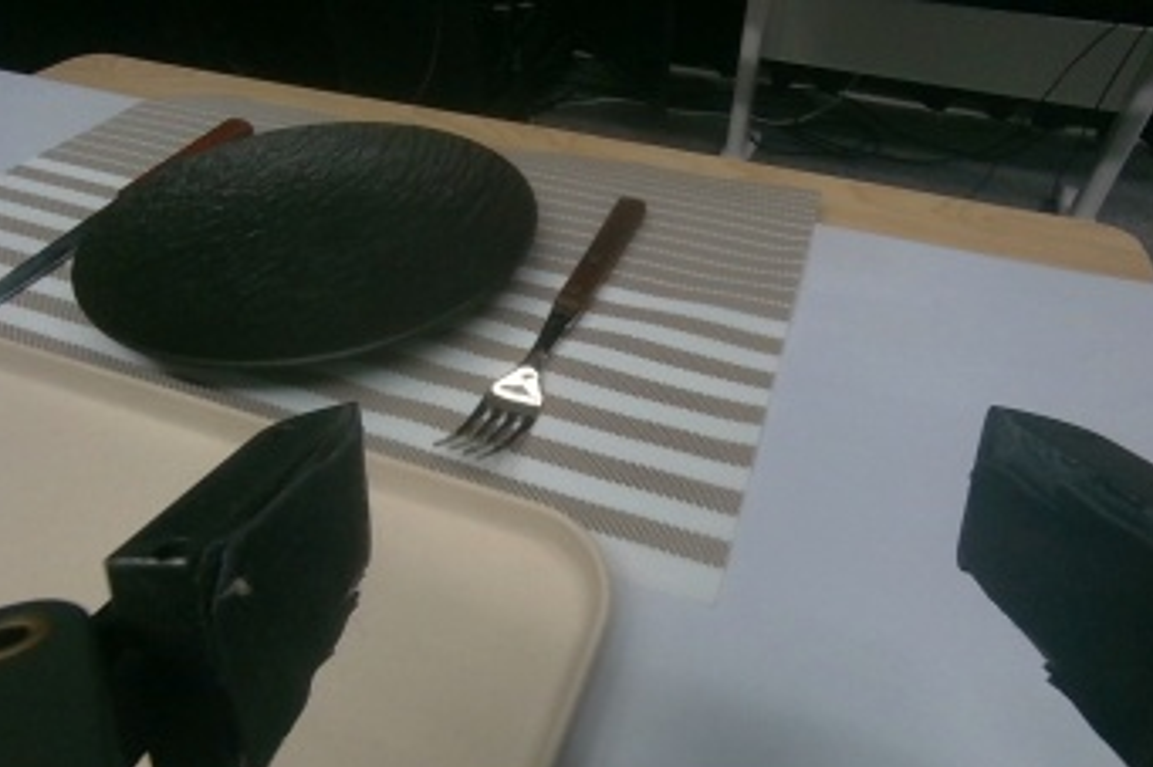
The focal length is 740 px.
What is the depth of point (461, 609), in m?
0.23
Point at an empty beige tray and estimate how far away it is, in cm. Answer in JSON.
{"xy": [79, 508], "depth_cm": 25.2}
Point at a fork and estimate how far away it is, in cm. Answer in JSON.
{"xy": [552, 332], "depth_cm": 31.8}
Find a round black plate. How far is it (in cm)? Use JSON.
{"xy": [306, 238], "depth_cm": 36.2}
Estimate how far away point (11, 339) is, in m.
0.32
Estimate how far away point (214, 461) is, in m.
0.27
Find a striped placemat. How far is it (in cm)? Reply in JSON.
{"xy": [688, 363], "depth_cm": 31.2}
